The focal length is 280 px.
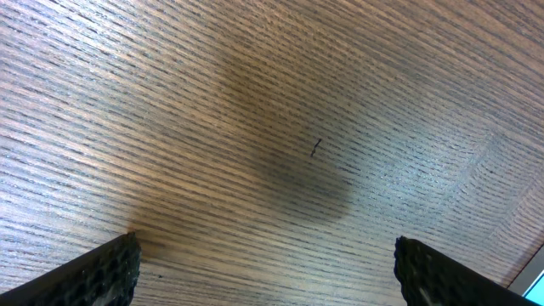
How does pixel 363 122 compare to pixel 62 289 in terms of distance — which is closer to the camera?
pixel 62 289

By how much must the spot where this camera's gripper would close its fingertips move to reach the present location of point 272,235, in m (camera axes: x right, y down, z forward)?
(0.001, -0.002, 0.013)

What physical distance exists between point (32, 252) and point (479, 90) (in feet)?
0.56

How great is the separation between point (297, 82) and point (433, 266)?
6.9 centimetres

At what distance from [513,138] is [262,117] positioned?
10.9 cm

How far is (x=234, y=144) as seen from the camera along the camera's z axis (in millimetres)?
94

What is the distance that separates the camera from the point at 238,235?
0.346ft

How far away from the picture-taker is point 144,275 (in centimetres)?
10.3

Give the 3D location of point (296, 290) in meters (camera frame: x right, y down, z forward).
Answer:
(0.010, 0.059, 0.120)

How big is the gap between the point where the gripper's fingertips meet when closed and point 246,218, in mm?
15

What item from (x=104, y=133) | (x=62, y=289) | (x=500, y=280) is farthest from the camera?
(x=500, y=280)

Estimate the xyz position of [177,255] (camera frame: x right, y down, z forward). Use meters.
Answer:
(-0.036, 0.038, 0.103)

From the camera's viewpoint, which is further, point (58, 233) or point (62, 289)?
point (58, 233)

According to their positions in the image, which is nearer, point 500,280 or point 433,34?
point 433,34

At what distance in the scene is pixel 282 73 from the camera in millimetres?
89

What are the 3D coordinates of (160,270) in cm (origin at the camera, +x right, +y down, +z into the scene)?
(-4.3, 4.4, 10.4)

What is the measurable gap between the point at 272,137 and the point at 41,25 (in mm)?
72

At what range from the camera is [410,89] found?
0.10 meters

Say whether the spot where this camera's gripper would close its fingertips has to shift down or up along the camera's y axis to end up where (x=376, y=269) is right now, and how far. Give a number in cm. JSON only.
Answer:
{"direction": "down", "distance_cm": 1.9}

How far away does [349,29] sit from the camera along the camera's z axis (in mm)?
89

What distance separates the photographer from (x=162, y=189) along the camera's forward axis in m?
0.09

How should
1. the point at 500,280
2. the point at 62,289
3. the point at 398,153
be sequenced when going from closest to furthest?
the point at 62,289 → the point at 398,153 → the point at 500,280

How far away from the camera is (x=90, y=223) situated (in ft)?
0.31

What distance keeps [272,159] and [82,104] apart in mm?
61

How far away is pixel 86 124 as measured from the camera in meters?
0.08

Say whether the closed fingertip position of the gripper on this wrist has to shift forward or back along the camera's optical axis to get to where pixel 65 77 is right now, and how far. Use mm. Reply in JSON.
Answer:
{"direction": "back", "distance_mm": 17}
